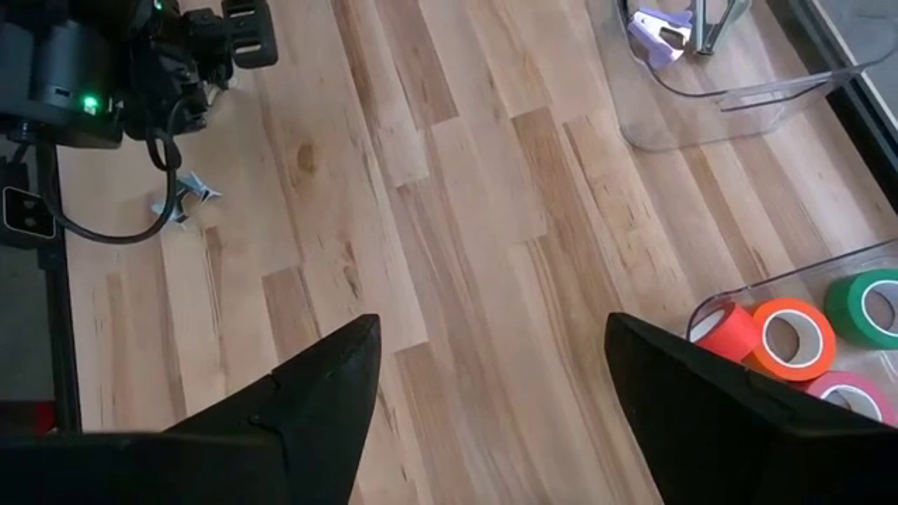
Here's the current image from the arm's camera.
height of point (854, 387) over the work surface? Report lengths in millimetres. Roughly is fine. 30
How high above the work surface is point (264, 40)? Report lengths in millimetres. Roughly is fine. 87
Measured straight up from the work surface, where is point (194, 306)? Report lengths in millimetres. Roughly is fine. 0
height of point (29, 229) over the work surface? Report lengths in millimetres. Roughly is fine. 33
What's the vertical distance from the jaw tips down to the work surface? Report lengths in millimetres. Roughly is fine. 280
